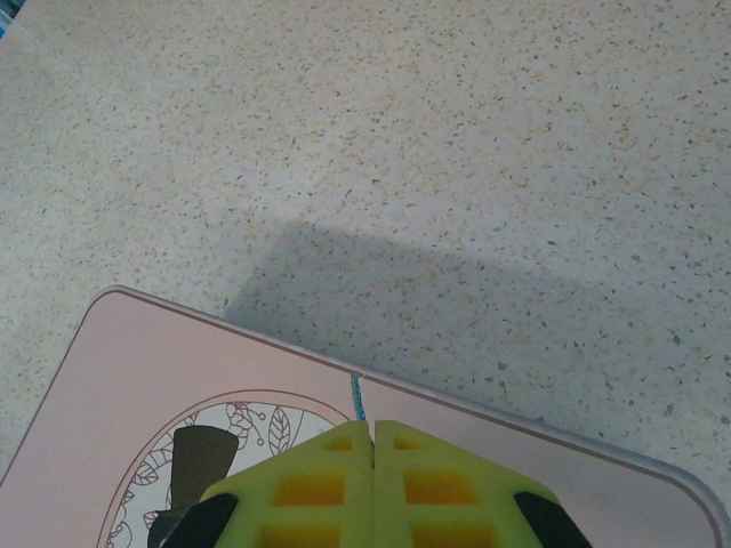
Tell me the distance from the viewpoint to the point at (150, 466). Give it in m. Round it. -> around 0.16 meters
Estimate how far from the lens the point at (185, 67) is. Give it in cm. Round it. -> around 38 centimeters
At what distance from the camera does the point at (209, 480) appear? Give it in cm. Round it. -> around 16 centimeters
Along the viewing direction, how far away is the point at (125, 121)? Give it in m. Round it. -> around 0.38 meters
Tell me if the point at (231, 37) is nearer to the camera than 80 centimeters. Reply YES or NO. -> YES
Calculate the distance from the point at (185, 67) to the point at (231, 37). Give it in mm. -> around 47 millimeters
